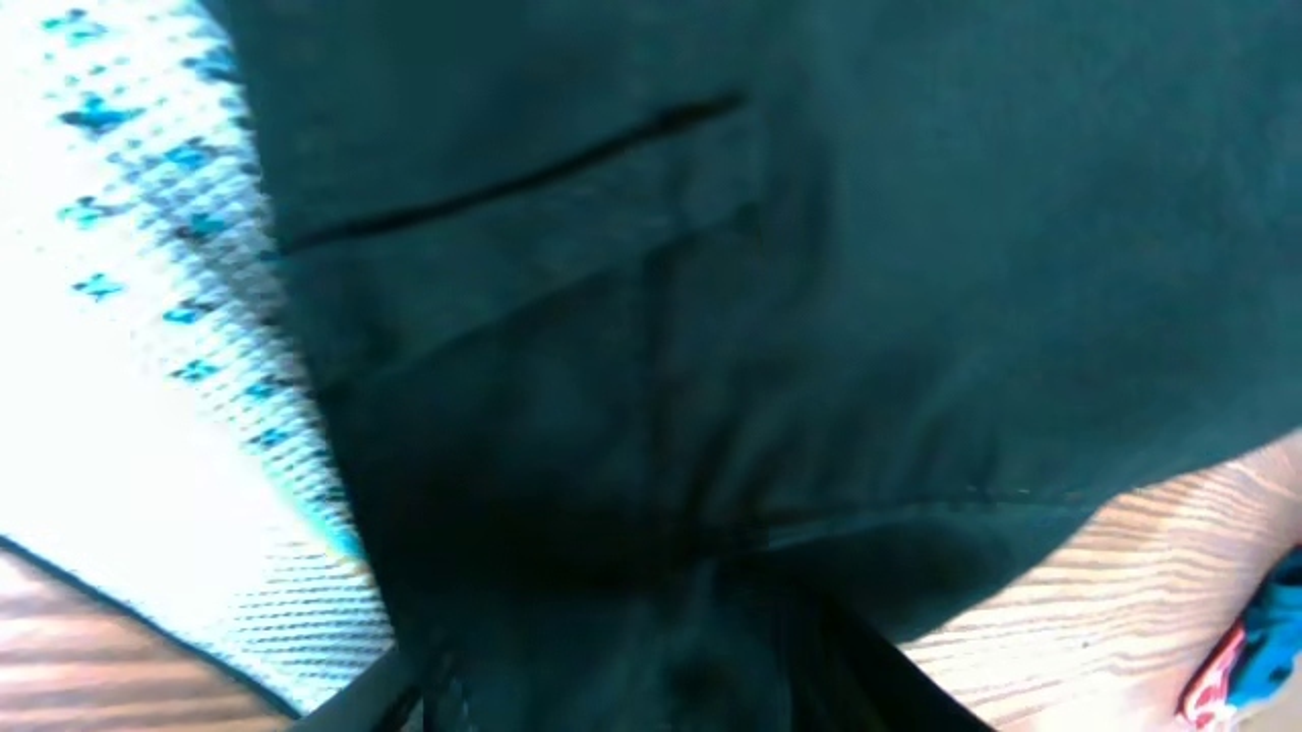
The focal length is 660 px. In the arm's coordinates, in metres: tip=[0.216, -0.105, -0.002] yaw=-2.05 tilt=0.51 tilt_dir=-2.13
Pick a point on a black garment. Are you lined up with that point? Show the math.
Black garment: at (794, 283)
Where the gripper would land: (612, 550)
Gap right in the image ≈ 0.032 m
Gap up in the image ≈ 0.038 m
Image right, in the arm's axes = (cos(yaw), sin(yaw)) = (cos(-2.05), sin(-2.05)) = (-0.461, -0.887)
Image up, in the arm's axes = (-sin(yaw), cos(yaw)) = (0.887, -0.461)
Move = gap right × image right + gap up × image up = 0.032 × (-0.461, -0.887) + 0.038 × (0.887, -0.461) = (0.019, -0.046) m
New position = tip + move = (0.216, -0.105) + (0.019, -0.046) = (0.235, -0.151) m
Distance to move = √(0.019² + (-0.046)²) = 0.050 m
Lined up (within 0.02 m)? 0.050 ≥ 0.02, so no
